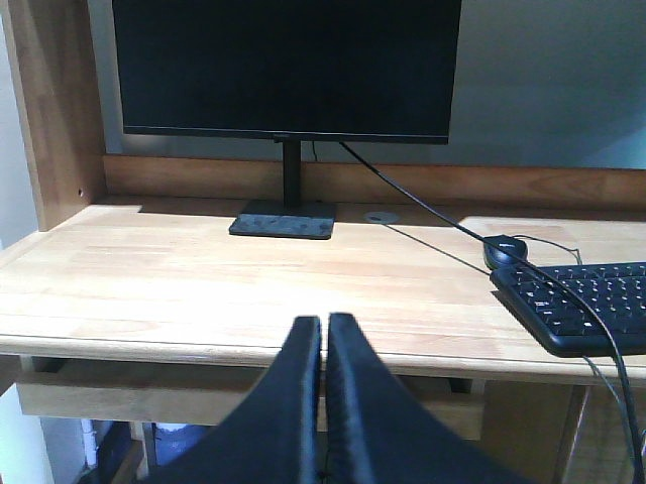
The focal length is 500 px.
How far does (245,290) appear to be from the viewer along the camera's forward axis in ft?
2.126

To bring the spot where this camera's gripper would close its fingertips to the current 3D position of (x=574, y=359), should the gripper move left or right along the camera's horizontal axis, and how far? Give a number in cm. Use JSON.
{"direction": "right", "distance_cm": 25.9}

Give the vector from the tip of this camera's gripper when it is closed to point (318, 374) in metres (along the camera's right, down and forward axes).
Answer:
(-0.001, -0.002, -0.028)

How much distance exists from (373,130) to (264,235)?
0.251 metres

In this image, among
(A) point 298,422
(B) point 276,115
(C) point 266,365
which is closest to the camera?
(A) point 298,422

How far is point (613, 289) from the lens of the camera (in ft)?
1.950

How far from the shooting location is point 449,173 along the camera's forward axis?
98.6cm

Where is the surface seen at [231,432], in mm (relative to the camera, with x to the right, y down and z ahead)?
(-13, 29, 71)

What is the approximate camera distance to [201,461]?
0.206ft

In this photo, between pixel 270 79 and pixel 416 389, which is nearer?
pixel 416 389

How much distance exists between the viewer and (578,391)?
55.1 cm

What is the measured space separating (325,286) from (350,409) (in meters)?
0.586

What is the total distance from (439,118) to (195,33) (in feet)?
1.340

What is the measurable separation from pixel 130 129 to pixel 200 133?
4.44 inches

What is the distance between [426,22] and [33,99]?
1.999ft

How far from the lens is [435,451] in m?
0.065

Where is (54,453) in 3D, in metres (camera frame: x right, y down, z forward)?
(-0.546, 0.462, 1.018)

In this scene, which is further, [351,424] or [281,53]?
[281,53]

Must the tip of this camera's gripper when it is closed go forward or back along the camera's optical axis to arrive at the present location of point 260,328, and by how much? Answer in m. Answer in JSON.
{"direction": "forward", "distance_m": 0.445}

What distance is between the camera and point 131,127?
2.727ft

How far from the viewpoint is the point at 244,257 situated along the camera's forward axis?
74.4 centimetres

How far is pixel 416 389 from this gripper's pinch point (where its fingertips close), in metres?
0.482

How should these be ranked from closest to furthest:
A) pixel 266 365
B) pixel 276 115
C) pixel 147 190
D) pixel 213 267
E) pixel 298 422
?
pixel 298 422 → pixel 266 365 → pixel 213 267 → pixel 276 115 → pixel 147 190

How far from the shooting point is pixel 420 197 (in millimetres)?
1001

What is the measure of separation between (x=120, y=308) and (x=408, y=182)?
1.961 ft

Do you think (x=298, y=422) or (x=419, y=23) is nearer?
(x=298, y=422)

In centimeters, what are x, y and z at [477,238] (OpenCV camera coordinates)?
(23.2, 2.0, 75.8)
